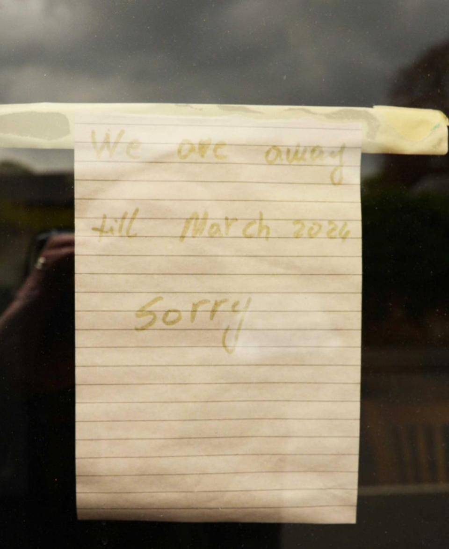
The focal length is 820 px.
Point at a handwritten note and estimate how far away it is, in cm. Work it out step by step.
Position in the image: (217, 320)
Edge pixels: (214, 120), (220, 520)
Size in the image = √((220 - 214)² + (520 - 120)²) = 400 px
Physical size ≈ 20.0 cm
Depth = focal length · physical size / size in the image = 820 · 20.0 / 400 = 41.0 cm
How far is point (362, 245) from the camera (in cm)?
41.1
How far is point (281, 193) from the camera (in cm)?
40.7
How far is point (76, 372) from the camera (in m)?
0.41
